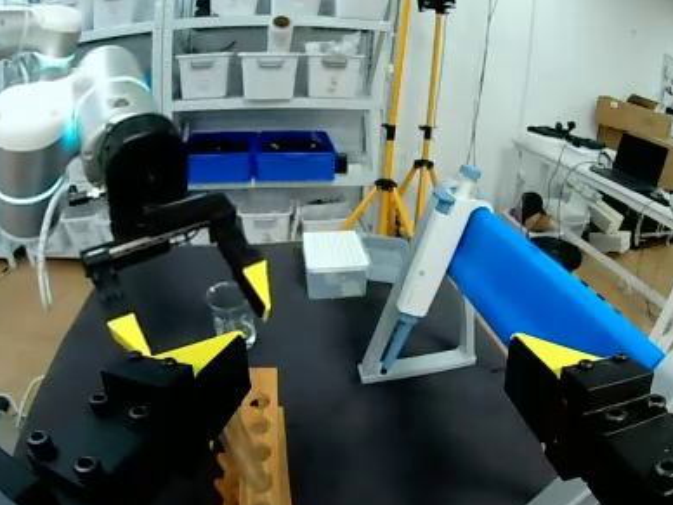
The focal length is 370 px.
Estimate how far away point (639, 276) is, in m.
2.208
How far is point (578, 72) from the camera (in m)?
2.652
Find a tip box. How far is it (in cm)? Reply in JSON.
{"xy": [335, 262], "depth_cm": 60.1}
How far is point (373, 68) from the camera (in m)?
2.104
